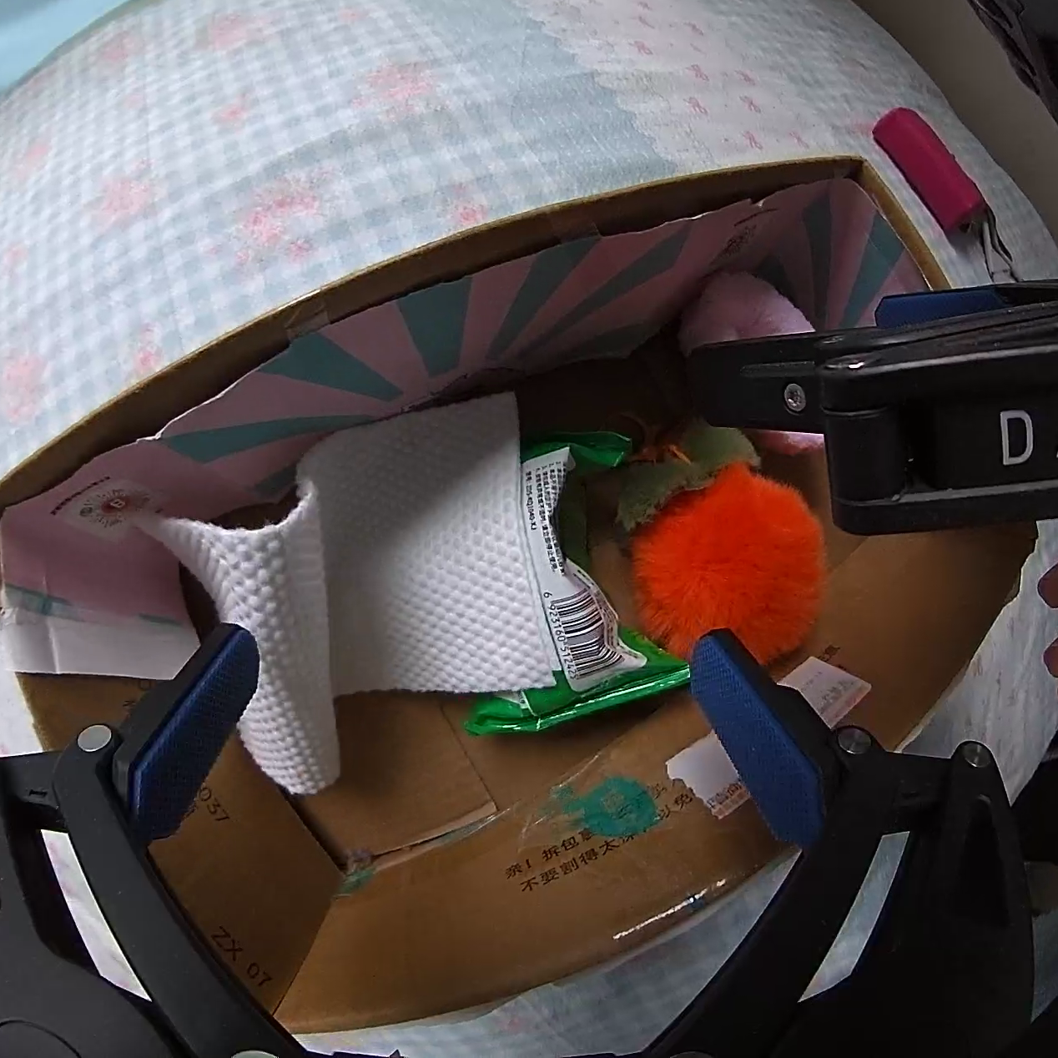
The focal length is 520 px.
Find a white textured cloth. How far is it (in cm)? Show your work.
Location: (395, 577)
Edges: (319, 444), (426, 690)
Apparent span = √((426 - 319)² + (690 - 444)²) = 268 px
True span ≈ 8.9 cm
Distance from the camera = focal length · true span / apparent span = 520 · 8.9 / 268 = 17.3 cm
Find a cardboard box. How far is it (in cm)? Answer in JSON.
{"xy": [460, 871], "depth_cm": 13.6}
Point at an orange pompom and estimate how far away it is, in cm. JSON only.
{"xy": [733, 555], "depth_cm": 14.5}
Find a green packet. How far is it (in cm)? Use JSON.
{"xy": [608, 664], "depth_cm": 14.3}
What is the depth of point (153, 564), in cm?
15.8
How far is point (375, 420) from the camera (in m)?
0.16
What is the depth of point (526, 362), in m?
0.18
